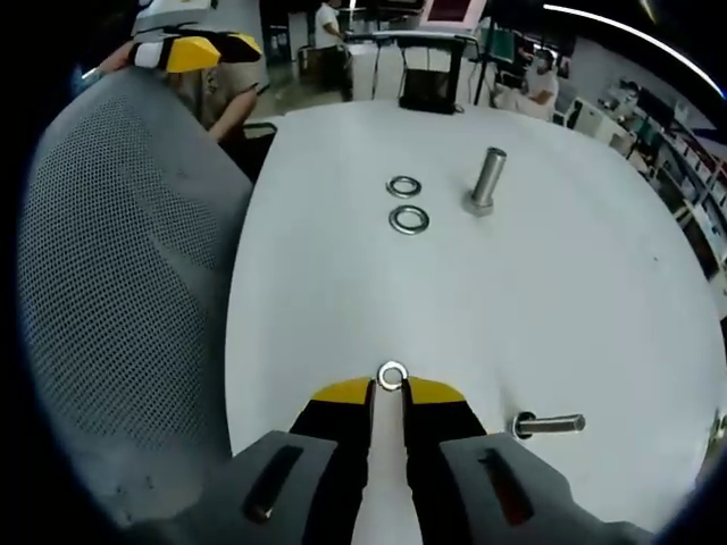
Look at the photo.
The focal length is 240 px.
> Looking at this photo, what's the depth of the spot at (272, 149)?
~30.0 centimetres
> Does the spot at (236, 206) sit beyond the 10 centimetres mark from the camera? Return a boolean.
true
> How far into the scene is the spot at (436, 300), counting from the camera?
~17.0 centimetres
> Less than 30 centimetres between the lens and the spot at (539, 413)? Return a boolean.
true
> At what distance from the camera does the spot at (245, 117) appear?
~54.7 centimetres
